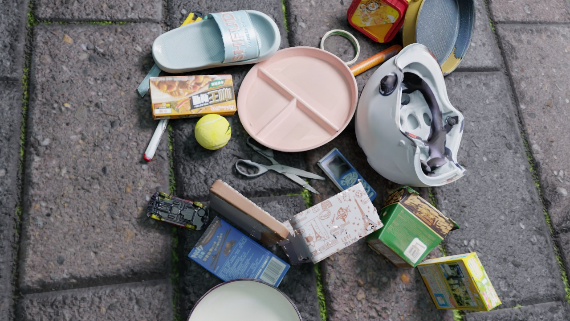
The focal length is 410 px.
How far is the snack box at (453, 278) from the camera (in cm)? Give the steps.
Opposite edges: (417, 266), (501, 303)
True size across the line of sight ≈ 15.8 cm
Size in pixels = √((501 - 417)² + (303 - 266)²) = 92 px
Distance from the camera = focal length × true size / size in pixels = 410 × 15.8 / 92 = 70.4 cm
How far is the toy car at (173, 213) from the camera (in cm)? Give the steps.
Opposite edges: (148, 203), (208, 220)
True size across the line of sight ≈ 10.9 cm
Size in pixels = √((208 - 148)² + (220 - 203)²) = 62 px
Distance from the camera = focal length × true size / size in pixels = 410 × 10.9 / 62 = 72.1 cm
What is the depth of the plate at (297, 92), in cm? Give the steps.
Opposite edges: (237, 97), (358, 97)
True size across the line of sight ≈ 23.0 cm
Size in pixels = 358 - 237 = 121 px
Distance from the camera = focal length × true size / size in pixels = 410 × 23.0 / 121 = 77.9 cm
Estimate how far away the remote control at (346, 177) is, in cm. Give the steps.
Opposite edges: (328, 152), (372, 201)
True size across the line of sight ≈ 12.6 cm
Size in pixels = √((372 - 328)² + (201 - 152)²) = 66 px
Distance from the camera = focal length × true size / size in pixels = 410 × 12.6 / 66 = 78.3 cm
